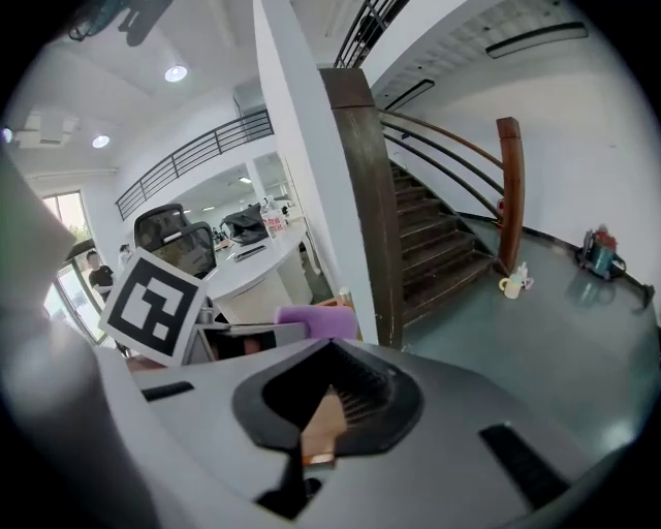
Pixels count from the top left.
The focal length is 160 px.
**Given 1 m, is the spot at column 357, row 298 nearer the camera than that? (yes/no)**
yes

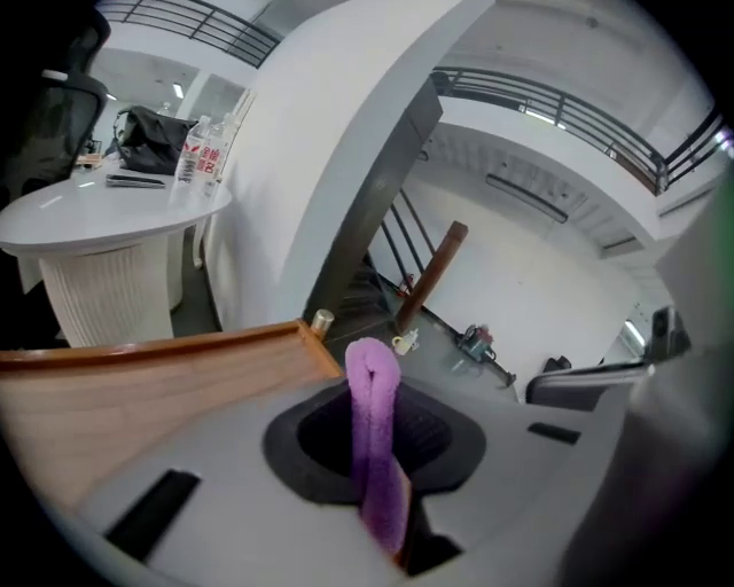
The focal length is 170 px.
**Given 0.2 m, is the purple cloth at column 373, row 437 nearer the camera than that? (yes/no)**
yes

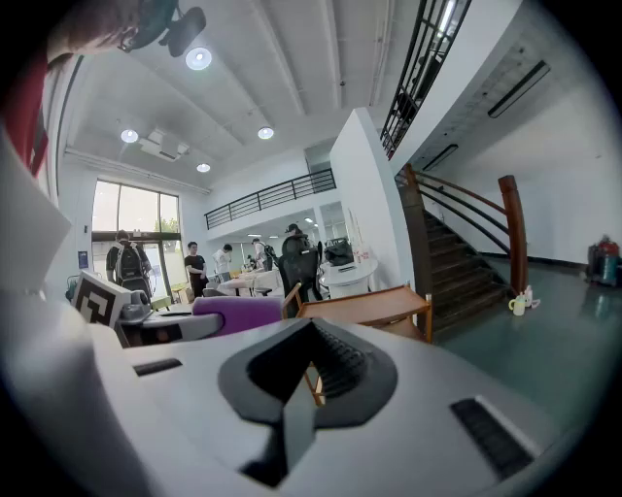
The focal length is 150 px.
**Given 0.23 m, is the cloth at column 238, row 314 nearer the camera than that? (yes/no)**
yes

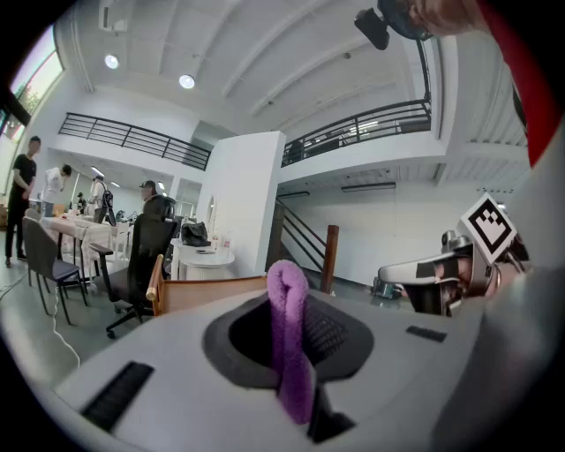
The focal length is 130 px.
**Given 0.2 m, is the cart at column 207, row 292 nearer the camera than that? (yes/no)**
no

